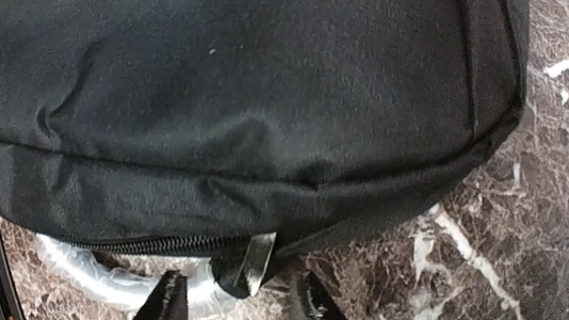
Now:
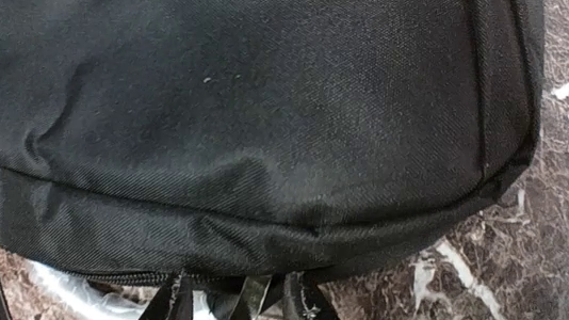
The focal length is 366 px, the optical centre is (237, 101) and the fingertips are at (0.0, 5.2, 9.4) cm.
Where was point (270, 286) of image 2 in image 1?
[273, 250]
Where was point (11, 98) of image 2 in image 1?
[23, 78]
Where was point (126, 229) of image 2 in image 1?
[134, 194]
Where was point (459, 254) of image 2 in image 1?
[457, 226]
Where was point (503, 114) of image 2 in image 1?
[490, 76]
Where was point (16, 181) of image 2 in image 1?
[28, 156]
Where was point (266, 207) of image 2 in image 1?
[269, 165]
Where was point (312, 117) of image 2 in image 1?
[310, 80]
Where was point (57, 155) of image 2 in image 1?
[68, 128]
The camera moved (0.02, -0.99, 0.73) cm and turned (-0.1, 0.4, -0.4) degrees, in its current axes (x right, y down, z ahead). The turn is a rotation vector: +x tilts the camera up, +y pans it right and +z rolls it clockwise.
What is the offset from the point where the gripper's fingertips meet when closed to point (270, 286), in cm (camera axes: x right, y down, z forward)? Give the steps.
Match in image 1: (273, 250)
Lens distortion: too large to triangulate
Estimated depth ≈ 10.7 cm
Right of the camera ≈ 1.1 cm
Down from the camera ≈ 6.0 cm
From the fingertips = (right, down, depth) - fingertips = (1.1, 6.0, 10.7) - (0.0, 5.2, 9.4) = (1.1, 0.8, 1.3) cm
Between the fingers? maybe
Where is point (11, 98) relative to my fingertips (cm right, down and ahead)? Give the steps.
Match in image 1: (23, 78)
Lens distortion: too large to triangulate
Estimated depth ≈ 12.7 cm
Right of the camera ≈ -9.0 cm
Down from the camera ≈ -0.1 cm
From the fingertips = (right, down, depth) - fingertips = (-9.0, -0.1, 12.7) - (0.0, 5.2, 9.4) = (-9.0, -5.3, 3.3) cm
Between the fingers? no
